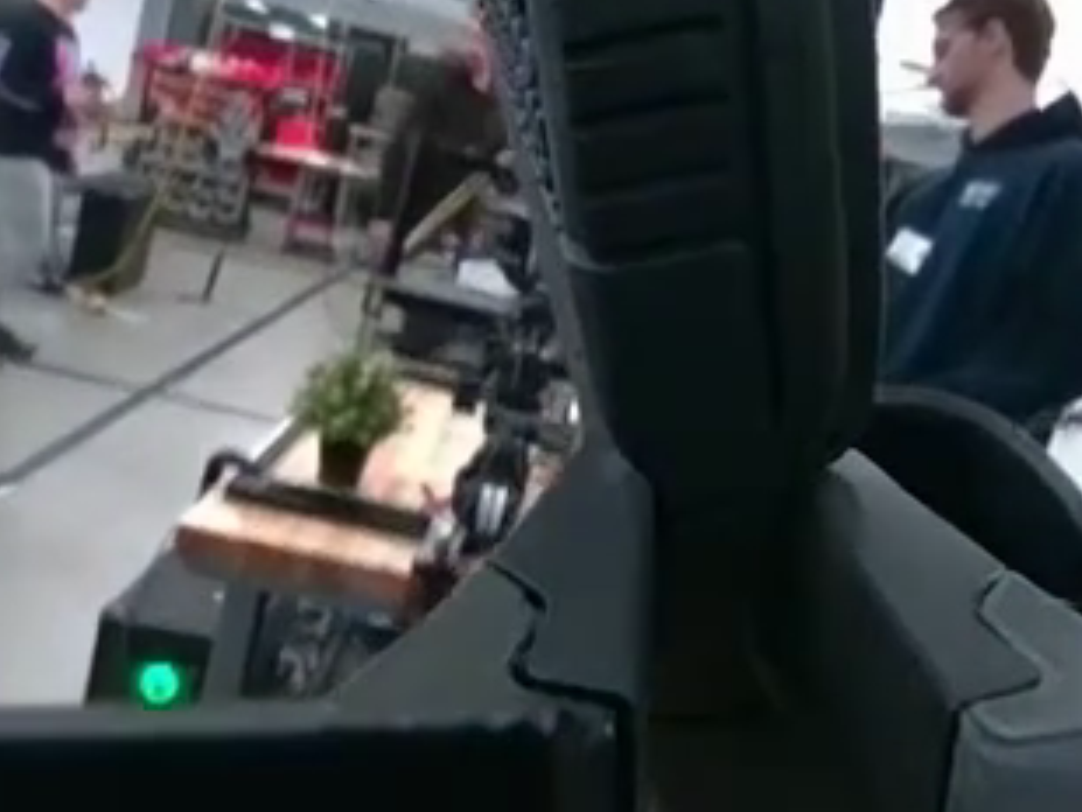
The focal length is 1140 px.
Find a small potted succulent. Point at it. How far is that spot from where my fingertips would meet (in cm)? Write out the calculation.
Where the fingertips would meet: pixel (732, 484), depth ≈ 11.0 cm
Small potted succulent: pixel (351, 386), depth ≈ 184.1 cm
Ahead = object depth − fingertip depth = 184.1 − 11.0 = 173.1 cm
Right of the fingertips ≈ -45.7 cm
Down from the fingertips ≈ 14.4 cm
Total distance = √(ahead² + right² + down²) = √(173.1² + (-45.7)² + 14.4²) = 179.6 cm
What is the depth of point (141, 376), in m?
4.944
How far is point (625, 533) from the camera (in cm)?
7.9
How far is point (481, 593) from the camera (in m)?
0.070
